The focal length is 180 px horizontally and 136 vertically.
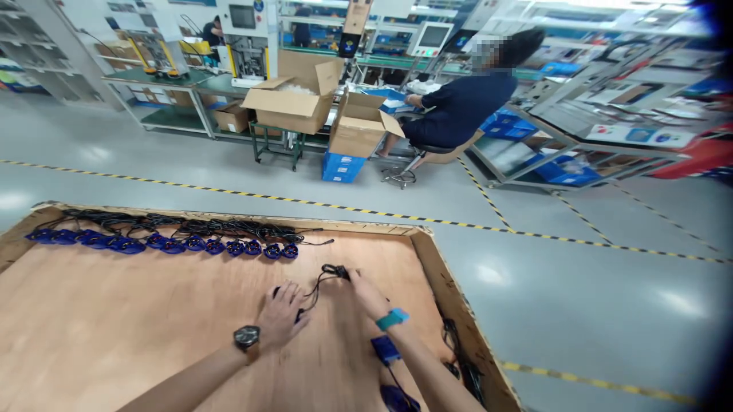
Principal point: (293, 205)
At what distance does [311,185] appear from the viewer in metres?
1.964

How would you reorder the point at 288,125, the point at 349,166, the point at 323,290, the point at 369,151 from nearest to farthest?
the point at 323,290
the point at 288,125
the point at 369,151
the point at 349,166

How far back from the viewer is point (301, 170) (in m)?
2.059

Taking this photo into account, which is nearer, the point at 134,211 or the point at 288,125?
the point at 134,211

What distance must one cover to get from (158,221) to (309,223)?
19.61 inches

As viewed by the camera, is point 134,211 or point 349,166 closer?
point 134,211

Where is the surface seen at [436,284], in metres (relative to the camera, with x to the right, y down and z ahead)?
(0.419, 0.308, 0.530)

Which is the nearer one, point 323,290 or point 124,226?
point 323,290

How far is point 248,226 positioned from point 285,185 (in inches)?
58.29

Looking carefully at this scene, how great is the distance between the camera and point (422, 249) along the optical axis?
1.947 ft

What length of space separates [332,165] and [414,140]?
76.1cm

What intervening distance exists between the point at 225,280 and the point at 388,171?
2318mm

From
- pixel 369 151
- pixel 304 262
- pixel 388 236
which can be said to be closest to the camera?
pixel 304 262

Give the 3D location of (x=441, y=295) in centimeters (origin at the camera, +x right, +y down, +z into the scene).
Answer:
(41.7, 33.8, 50.8)

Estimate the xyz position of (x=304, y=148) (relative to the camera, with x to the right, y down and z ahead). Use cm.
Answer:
(13.7, -90.8, 215.5)

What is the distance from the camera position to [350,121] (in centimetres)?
143.9

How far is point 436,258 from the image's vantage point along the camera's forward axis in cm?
54.0

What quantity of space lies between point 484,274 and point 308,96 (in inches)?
95.02

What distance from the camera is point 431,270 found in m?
0.556

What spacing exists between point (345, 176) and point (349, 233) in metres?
1.497

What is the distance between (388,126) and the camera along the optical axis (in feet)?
4.671

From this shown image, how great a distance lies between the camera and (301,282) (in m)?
0.503

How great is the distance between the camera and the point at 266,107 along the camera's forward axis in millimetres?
1325
